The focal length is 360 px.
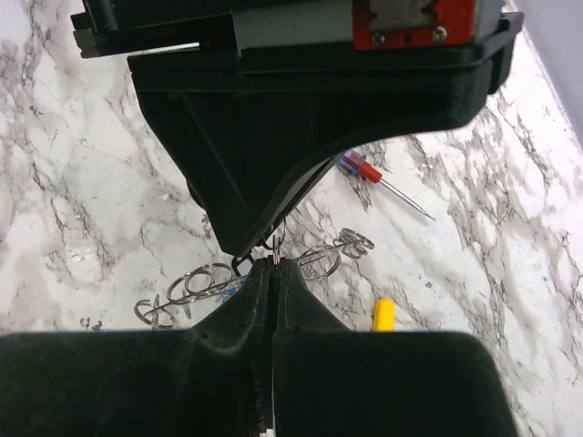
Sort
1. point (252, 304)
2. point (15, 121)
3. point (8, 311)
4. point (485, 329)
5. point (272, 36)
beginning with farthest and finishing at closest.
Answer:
1. point (485, 329)
2. point (15, 121)
3. point (8, 311)
4. point (252, 304)
5. point (272, 36)

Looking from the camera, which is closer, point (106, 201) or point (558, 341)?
point (106, 201)

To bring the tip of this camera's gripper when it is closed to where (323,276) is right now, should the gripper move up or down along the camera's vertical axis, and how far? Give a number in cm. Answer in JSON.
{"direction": "down", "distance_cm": 3.7}

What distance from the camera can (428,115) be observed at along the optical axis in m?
0.07

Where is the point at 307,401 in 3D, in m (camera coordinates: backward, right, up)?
(-0.029, 0.001, -0.015)

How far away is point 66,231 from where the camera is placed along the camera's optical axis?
1.076 feet

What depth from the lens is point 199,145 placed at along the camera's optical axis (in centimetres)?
12.4

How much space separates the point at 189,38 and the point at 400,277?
0.34 metres

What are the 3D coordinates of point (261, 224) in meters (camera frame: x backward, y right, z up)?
(-0.132, -0.012, -0.001)

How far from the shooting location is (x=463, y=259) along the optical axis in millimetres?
400

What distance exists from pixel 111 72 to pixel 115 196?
13.8cm

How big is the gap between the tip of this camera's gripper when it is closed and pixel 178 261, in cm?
21.9

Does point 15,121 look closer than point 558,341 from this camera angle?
Yes

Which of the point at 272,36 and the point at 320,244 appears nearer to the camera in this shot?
the point at 272,36

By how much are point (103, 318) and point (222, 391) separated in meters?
0.32

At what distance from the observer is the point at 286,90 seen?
8.1cm

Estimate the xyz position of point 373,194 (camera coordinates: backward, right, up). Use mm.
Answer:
(-397, 88, 30)

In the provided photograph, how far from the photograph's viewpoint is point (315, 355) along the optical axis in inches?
1.23

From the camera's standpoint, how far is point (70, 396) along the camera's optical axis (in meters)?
0.03

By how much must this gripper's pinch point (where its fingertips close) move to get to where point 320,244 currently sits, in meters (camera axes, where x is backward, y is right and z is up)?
(-0.223, 0.033, -0.005)

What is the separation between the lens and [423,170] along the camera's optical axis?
41.8 cm

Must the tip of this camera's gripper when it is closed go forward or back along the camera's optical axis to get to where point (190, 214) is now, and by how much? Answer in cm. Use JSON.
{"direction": "forward", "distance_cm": 20.4}

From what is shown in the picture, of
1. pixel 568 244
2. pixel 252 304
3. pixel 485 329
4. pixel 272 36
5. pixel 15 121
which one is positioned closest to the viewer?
pixel 272 36

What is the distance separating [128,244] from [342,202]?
0.22 m

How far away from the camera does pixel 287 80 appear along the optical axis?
79 millimetres

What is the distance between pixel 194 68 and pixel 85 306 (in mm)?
298

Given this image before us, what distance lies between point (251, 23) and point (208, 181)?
0.235 ft
